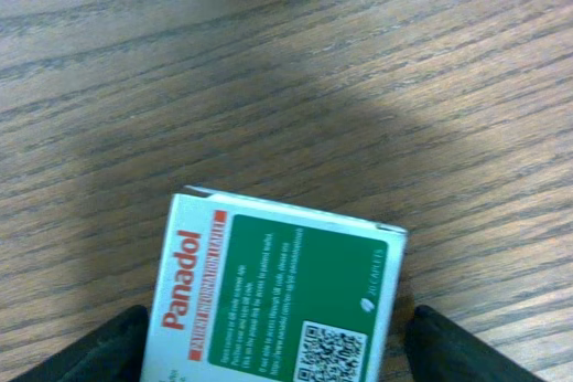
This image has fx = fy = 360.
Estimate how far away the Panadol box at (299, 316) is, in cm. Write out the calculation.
Physical size: about 4.9 cm
Opposite edges: (155, 289), (387, 333)
Size in the image = sqrt((387 - 155)^2 + (333 - 289)^2) = 236 px
Depth = focal length * physical size / size in the image = 360 * 4.9 / 236 = 7.5 cm
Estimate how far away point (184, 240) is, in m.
0.077
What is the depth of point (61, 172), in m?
0.108
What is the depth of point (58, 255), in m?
0.106
